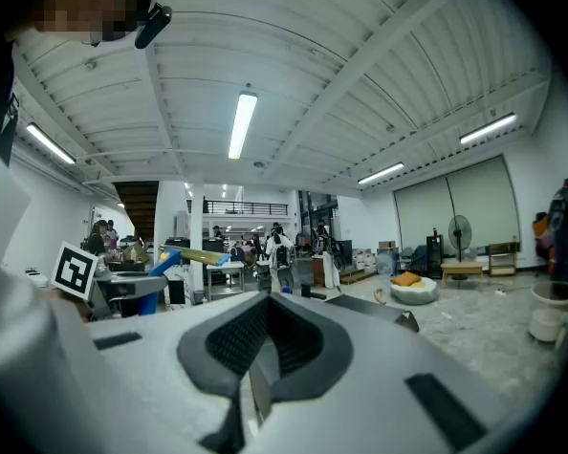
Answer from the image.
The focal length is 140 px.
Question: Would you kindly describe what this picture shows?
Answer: A wide-angle view from a gripper shows a large, bright indoor workspace with a white ribbed ceiling, long strip lights, people in the background, a standing fan and various items around the floor.

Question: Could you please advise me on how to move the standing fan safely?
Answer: Switch it off and unplug it first, then hold it by its pole and keep it upright.

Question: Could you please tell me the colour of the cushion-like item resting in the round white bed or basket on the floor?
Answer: Orange

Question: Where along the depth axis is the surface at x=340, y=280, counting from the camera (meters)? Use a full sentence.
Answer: The surface at x=340, y=280 lies at roughly 3.58 m from the camera.

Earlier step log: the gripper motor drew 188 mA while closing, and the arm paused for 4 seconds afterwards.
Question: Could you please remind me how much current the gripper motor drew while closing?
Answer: The gripper motor drew 188 mA while closing.

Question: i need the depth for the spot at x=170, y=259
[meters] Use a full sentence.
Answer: From the lens, the spot at x=170, y=259 is about 0.22 m away.

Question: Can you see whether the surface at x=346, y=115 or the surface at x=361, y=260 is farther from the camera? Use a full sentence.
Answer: Ranking the surface at x=346, y=115 and the surface at x=361, y=260 by depth, the farther comes out as the surface at x=361, y=260.

